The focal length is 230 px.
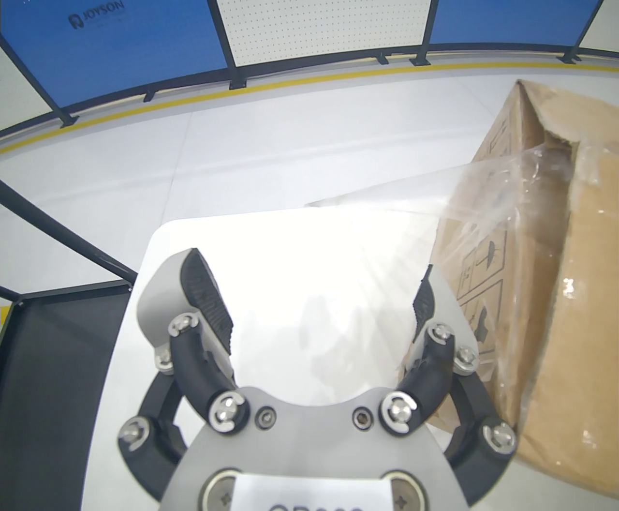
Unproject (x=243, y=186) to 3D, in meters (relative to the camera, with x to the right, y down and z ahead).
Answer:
(-0.380, -0.371, 1.219)

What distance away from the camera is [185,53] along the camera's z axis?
154.2 cm

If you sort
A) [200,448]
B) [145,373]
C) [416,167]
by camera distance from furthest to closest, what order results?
[416,167], [145,373], [200,448]

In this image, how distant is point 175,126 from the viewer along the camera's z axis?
1539mm

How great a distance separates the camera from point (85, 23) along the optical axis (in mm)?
1247

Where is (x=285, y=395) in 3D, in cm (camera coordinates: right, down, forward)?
(-2.9, 13.2, 21.5)

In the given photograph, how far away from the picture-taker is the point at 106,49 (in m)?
1.396

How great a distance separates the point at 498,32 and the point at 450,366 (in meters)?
2.793

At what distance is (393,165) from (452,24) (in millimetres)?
1480

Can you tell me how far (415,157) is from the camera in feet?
4.097

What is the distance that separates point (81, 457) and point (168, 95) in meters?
2.301

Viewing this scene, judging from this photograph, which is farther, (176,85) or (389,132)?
(176,85)

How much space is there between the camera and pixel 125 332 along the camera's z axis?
0.831 ft

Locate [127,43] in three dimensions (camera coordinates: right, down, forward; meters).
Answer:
(-1.276, -1.433, 1.408)

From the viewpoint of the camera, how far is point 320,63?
1.756m

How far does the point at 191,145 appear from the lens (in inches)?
55.71

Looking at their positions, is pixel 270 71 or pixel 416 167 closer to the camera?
pixel 416 167

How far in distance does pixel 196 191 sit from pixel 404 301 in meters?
1.274

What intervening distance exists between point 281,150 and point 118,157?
1.071 metres

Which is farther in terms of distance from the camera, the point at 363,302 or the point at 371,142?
the point at 371,142

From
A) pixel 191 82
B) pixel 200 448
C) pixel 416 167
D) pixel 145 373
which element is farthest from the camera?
pixel 191 82

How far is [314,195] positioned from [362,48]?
1.454m

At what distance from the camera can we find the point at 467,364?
7.8cm
